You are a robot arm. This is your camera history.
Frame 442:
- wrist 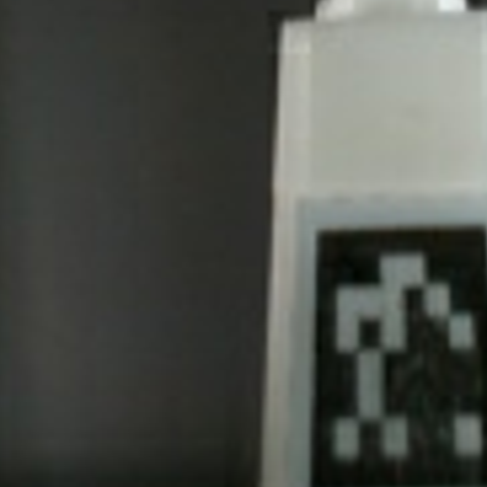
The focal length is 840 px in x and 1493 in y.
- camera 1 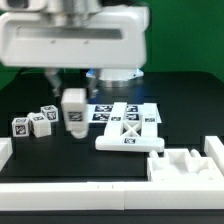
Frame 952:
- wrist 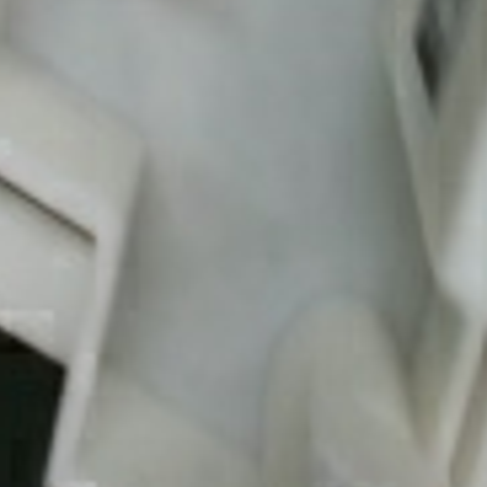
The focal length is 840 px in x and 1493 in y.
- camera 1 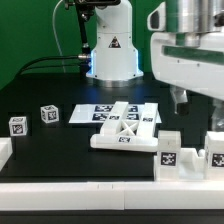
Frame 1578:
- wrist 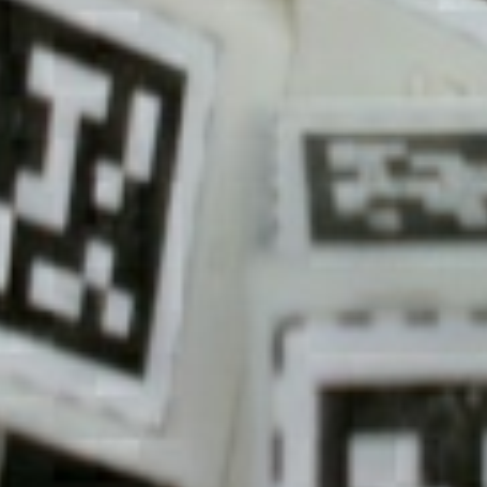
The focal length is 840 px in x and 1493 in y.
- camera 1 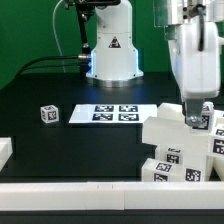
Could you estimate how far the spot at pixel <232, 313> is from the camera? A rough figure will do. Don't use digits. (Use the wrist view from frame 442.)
Twenty-three centimetres.
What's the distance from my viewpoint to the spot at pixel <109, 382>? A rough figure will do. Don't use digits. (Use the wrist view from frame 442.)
Twenty-three centimetres.
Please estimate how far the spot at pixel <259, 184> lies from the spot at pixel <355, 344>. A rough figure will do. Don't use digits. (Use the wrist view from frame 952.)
Three centimetres.
